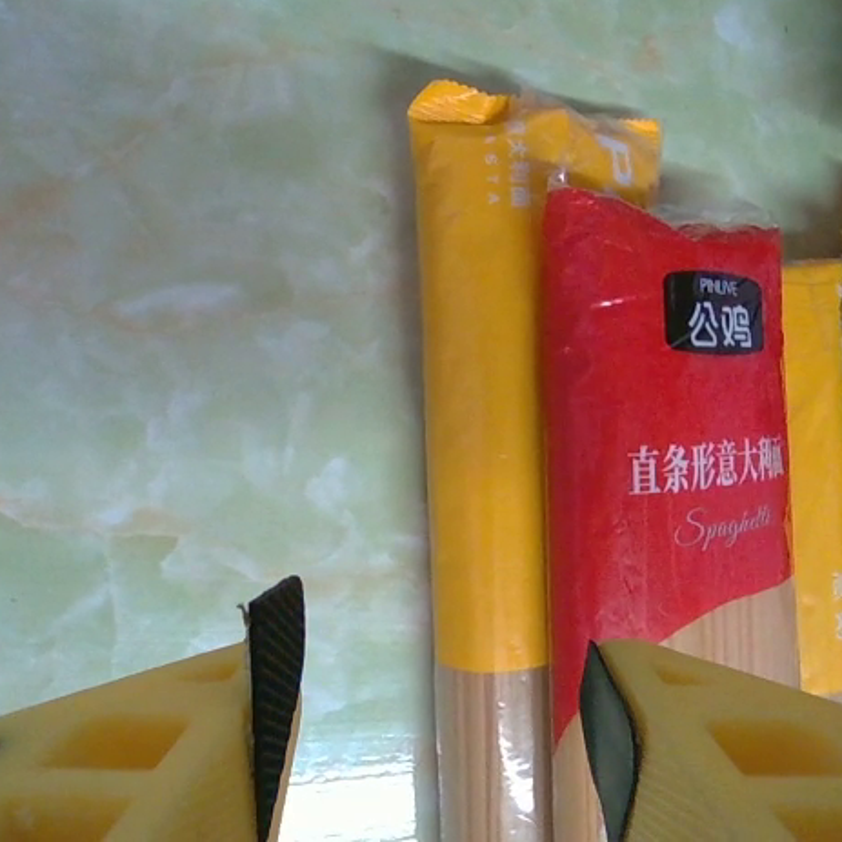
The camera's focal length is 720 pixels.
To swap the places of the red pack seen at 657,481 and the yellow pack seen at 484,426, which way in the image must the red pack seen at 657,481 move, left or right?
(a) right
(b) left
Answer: b
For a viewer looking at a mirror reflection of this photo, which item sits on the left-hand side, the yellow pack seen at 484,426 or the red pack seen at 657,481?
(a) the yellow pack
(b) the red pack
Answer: b
